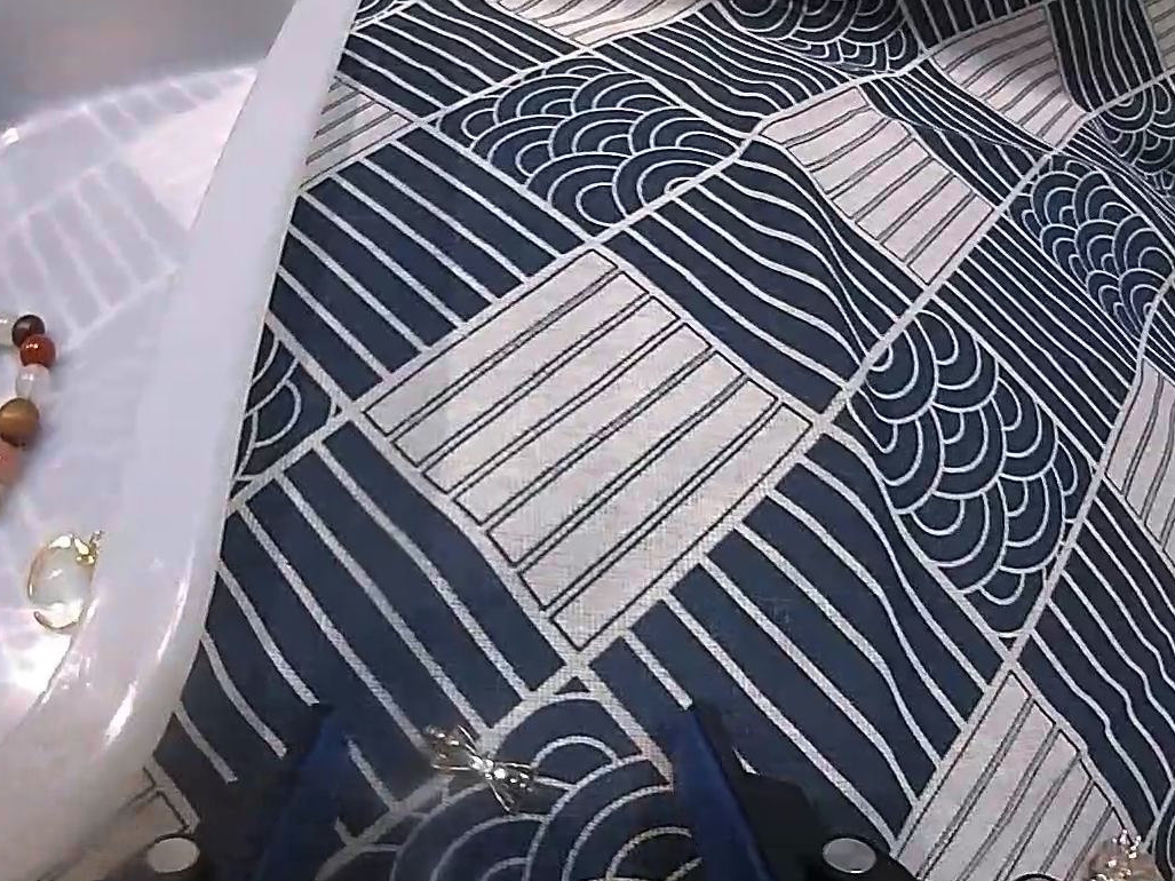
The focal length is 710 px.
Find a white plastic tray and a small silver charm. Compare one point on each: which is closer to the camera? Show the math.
White plastic tray: at (79, 145), depth ≈ 19.2 cm
Small silver charm: at (454, 754), depth ≈ 12.2 cm
Comparison: 12.2 < 19.2
Answer: small silver charm
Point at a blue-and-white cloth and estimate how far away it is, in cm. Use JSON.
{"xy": [778, 316], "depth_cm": 15.8}
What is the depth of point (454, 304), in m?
0.159
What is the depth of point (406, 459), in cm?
14.4
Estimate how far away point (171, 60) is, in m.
0.198
